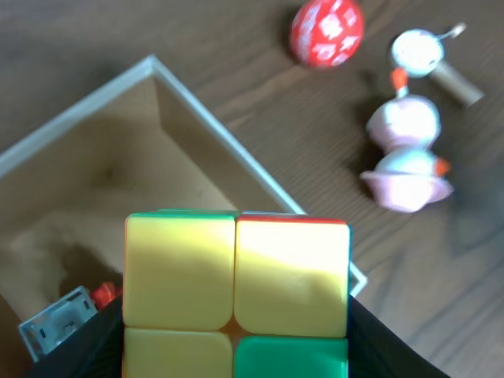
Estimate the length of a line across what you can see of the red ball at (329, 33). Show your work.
Actual size ≈ 6.1 cm
Edge pixels: (291, 33), (362, 33)
Size in the image = 362 - 291 = 71 px
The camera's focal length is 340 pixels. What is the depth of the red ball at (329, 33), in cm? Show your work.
Distance = focal length · actual size / size in the image = 340 · 6.1 / 71 = 29.2 cm
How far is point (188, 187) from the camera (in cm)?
29.2
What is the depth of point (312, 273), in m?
0.076
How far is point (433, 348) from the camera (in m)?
0.284
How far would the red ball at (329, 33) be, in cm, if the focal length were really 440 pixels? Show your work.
Distance = focal length · actual size / size in the image = 440 · 6.1 / 71 = 37.8 cm
